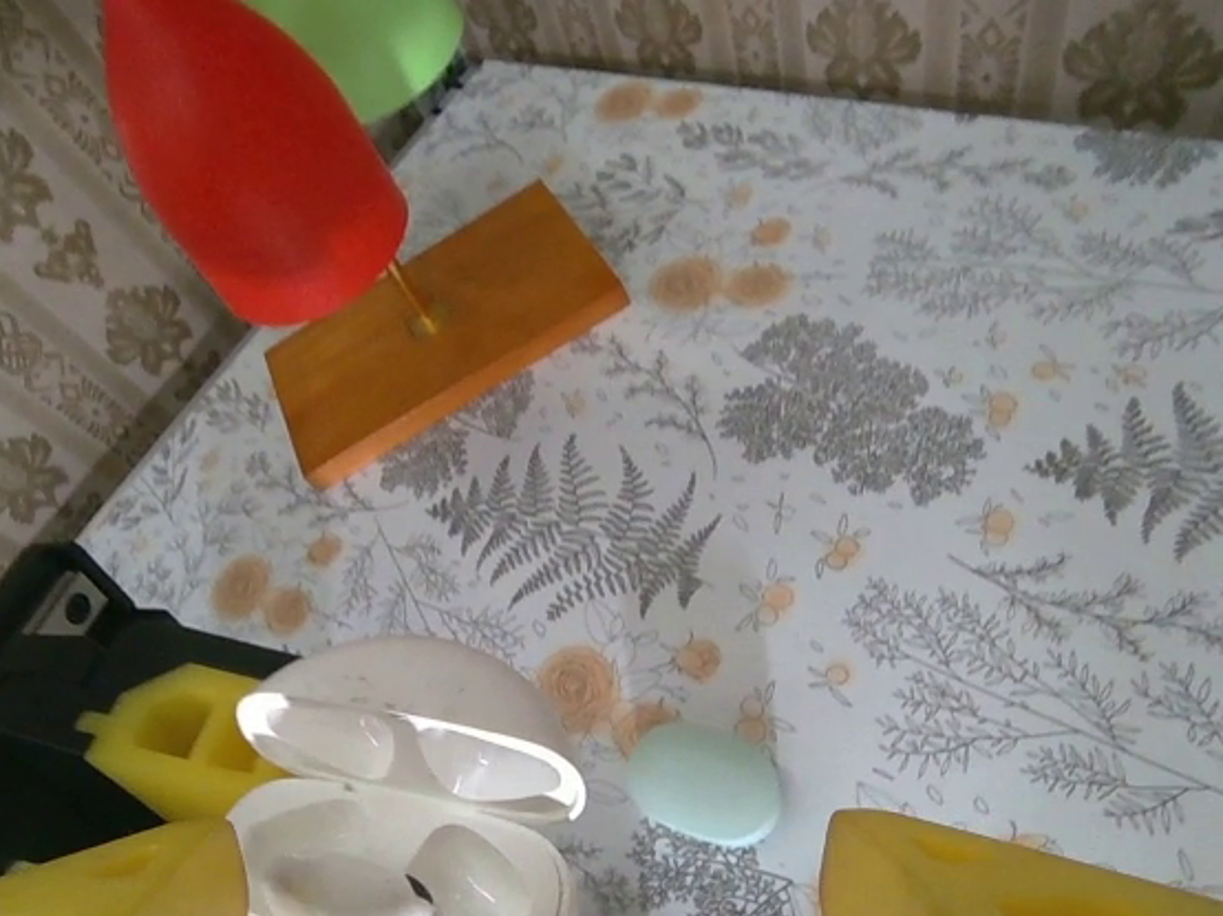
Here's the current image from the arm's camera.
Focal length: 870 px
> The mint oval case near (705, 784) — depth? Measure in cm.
It's roughly 32.6 cm from the lens.
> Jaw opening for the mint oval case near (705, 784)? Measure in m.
Roughly 0.060 m.
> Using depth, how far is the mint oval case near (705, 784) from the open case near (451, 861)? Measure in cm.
My estimate is 23.8 cm.
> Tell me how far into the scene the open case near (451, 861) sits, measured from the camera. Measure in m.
Estimated at 0.108 m.
